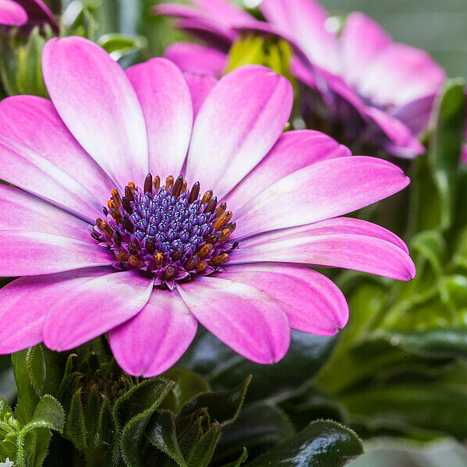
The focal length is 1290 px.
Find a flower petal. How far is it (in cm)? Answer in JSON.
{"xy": [11, 164], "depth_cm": 15.1}
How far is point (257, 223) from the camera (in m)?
0.158
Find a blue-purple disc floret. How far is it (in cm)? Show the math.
Pixel: (167, 230)
Endpoints: (97, 221), (235, 244)
Apparent size = √((235 − 97)² + (244 − 221)²) = 140 px
Actual size ≈ 1.8 cm
Distance = focal length × actual size / apparent size = 1290 × 1.8 / 140 = 16.6 cm
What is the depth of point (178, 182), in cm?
16.7
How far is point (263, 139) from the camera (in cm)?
16.2
